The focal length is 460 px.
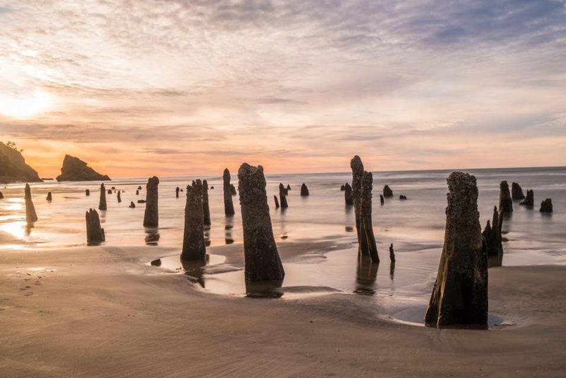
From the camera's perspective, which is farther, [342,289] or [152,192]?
[152,192]

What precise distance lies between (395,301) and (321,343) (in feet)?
11.9

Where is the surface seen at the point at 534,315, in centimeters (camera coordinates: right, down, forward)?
(439, 220, 806)

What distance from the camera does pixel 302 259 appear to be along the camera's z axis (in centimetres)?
1454

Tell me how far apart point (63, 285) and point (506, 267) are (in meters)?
11.1

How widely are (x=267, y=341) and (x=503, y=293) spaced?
5978mm

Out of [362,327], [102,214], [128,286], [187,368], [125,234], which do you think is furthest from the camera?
[102,214]

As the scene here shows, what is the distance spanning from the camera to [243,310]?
7.87 m

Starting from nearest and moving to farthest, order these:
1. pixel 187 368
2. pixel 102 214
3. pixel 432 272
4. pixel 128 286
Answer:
pixel 187 368, pixel 128 286, pixel 432 272, pixel 102 214

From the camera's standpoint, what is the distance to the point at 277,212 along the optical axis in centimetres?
3709

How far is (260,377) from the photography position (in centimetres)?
485

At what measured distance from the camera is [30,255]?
13.6 m

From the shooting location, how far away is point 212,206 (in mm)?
44048

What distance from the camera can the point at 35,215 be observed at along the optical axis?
92.0 feet

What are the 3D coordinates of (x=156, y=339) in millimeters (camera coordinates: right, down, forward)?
(-1654, 1965, 6042)

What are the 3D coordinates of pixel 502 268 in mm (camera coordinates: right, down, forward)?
(5851, 2133, 12349)

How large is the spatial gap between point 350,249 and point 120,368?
1252cm

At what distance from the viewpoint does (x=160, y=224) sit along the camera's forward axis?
26985mm

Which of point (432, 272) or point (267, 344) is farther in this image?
point (432, 272)

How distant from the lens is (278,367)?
511 centimetres

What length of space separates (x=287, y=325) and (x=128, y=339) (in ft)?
7.44

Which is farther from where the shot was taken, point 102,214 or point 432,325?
point 102,214

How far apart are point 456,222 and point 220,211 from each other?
1222 inches
